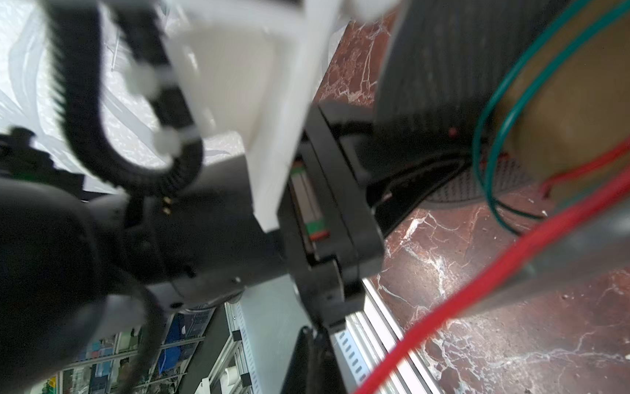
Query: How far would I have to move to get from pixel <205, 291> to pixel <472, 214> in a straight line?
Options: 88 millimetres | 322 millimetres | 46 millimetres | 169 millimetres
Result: 322 millimetres
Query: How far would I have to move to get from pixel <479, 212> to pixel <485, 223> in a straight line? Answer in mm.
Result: 13 millimetres
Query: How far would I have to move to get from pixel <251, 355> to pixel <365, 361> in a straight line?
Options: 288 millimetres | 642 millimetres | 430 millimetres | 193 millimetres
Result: 430 millimetres
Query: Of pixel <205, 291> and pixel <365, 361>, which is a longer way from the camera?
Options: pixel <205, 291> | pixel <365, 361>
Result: pixel <365, 361>
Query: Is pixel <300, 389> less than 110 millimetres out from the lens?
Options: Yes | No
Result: Yes
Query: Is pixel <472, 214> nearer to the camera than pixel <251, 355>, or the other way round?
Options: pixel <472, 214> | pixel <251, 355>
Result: pixel <472, 214>
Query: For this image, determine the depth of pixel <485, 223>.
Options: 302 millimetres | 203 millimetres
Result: 302 millimetres
